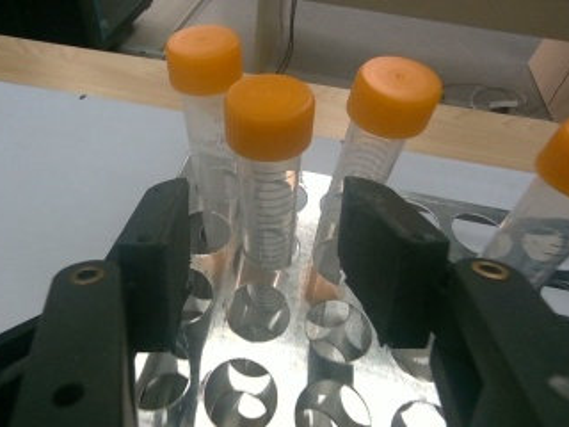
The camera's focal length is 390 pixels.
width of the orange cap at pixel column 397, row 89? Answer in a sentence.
In reality, the orange cap at pixel column 397, row 89 is 2.0 cm wide.
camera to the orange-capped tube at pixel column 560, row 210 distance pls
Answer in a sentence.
Looking through the camera, the orange-capped tube at pixel column 560, row 210 is about 8.7 cm away.
